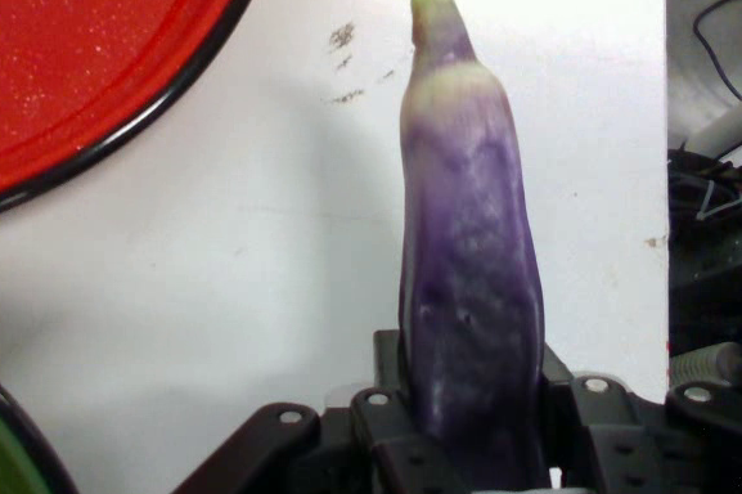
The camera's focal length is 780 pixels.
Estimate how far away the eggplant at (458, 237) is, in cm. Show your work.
True size ≈ 2.6 cm
Endpoints: (404, 239), (530, 235)
Apparent size = √((530 - 404)² + (239 - 235)²) = 126 px
Distance = focal length · true size / apparent size = 780 · 2.6 / 126 = 16.1 cm
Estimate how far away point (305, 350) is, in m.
0.218
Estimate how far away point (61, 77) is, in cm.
21.9
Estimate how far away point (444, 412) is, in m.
0.158
